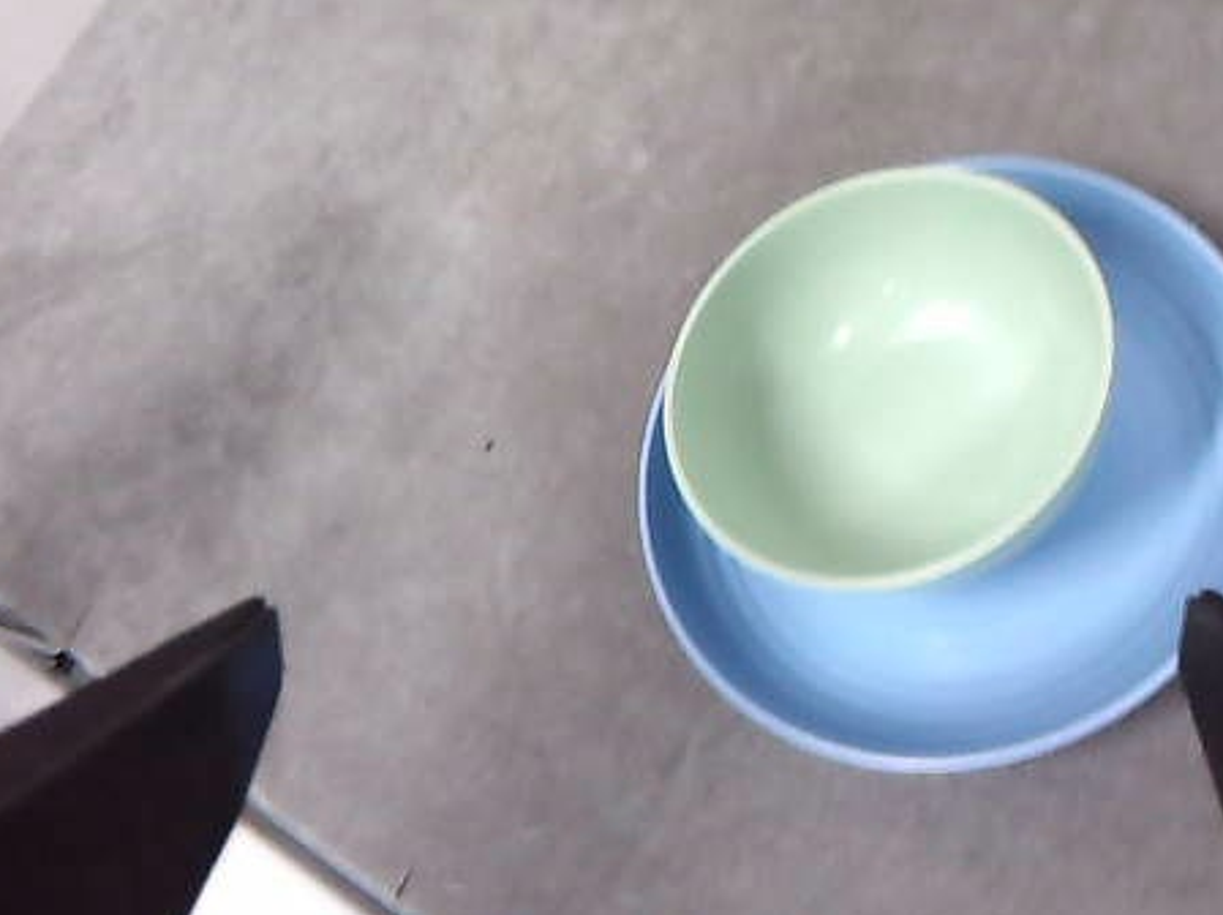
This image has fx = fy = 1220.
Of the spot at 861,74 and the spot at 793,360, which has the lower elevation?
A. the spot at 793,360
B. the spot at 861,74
B.
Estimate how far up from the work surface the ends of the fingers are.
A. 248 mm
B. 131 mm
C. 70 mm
A.
